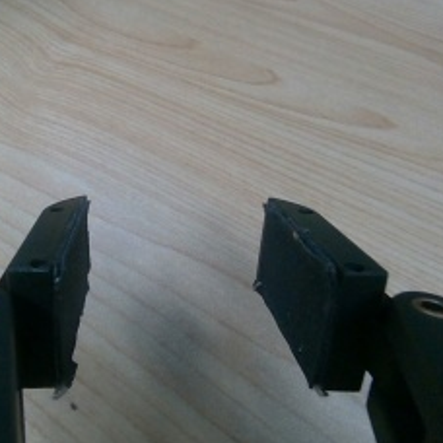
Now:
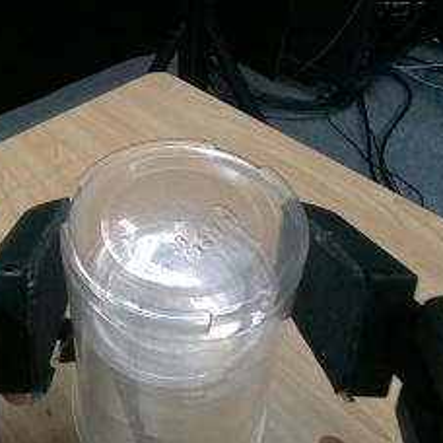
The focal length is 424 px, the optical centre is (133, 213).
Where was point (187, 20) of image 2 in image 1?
out of view
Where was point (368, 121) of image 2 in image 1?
out of view
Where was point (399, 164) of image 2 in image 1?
out of view
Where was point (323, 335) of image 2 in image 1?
on the gripper
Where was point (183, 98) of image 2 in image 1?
out of view
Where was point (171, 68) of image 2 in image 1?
out of view
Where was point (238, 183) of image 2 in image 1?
out of view
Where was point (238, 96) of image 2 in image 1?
out of view
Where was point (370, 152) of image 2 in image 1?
out of view
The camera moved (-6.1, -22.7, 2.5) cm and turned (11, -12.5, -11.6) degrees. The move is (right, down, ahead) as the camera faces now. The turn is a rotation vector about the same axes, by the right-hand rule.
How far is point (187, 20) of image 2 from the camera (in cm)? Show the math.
In image 1: out of view, so can't triangulate
Estimated depth ≈ 137.0 cm
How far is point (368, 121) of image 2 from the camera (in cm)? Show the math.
In image 1: out of view, so can't triangulate
Estimated depth ≈ 144.4 cm
